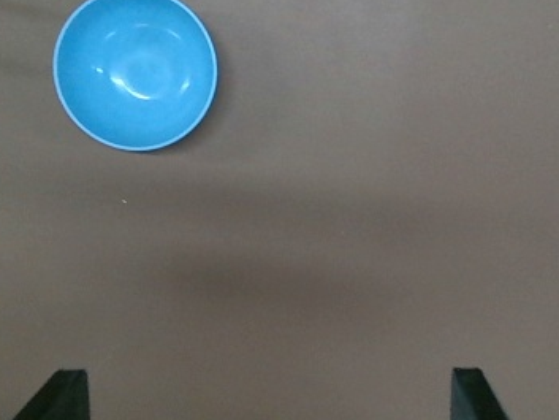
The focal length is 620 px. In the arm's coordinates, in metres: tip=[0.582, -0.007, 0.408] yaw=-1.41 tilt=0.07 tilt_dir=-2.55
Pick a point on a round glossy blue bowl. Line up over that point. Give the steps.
Round glossy blue bowl: pixel (135, 59)
Spot straight below the gripper: (286, 149)
Offset right in the picture ≈ -0.132 m
Offset up in the picture ≈ 0.085 m
Picture right, in the arm's axes = (cos(yaw), sin(yaw)) = (cos(-1.41), sin(-1.41)) = (0.160, -0.987)
Picture up, in the arm's axes = (-sin(yaw), cos(yaw)) = (0.987, 0.160)
Move = offset right × picture right + offset up × picture up = -0.132 × (0.160, -0.987) + 0.085 × (0.987, 0.160) = (0.063, 0.144) m
Target = tip + move = (0.582, -0.007) + (0.063, 0.144) = (0.645, 0.137) m
Distance to move = √(0.063² + 0.144²) = 0.157 m
Lined up to begin with (within 0.02 m)? 0.157 ≥ 0.02, so no
